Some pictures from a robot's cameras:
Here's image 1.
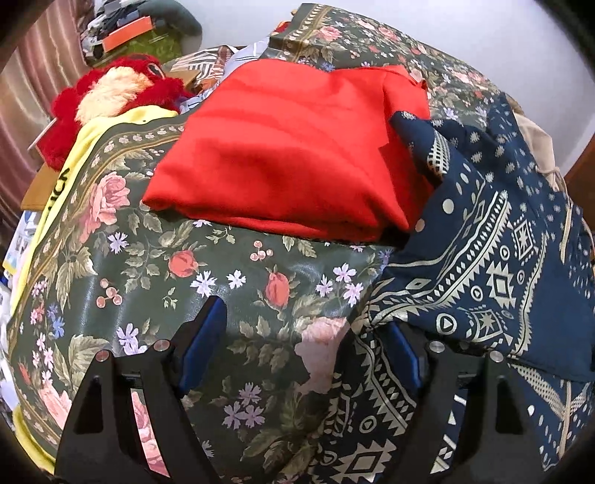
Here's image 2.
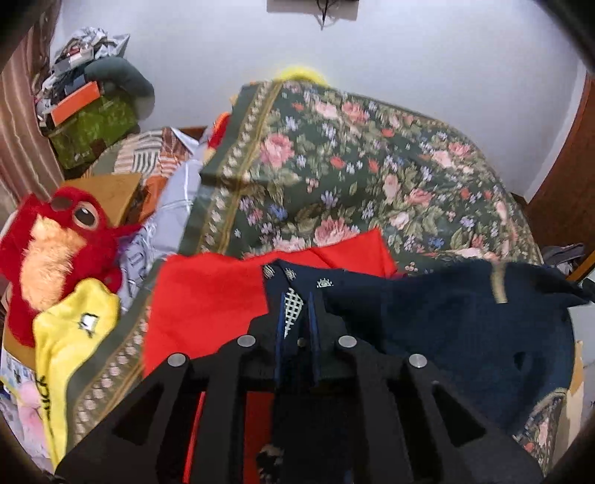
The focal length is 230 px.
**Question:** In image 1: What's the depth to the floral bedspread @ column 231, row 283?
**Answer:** 13 cm

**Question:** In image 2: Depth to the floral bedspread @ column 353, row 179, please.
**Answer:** 32 cm

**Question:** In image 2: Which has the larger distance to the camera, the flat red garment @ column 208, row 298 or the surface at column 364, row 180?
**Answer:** the surface at column 364, row 180

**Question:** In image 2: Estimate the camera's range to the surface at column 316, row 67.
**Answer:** 89 cm

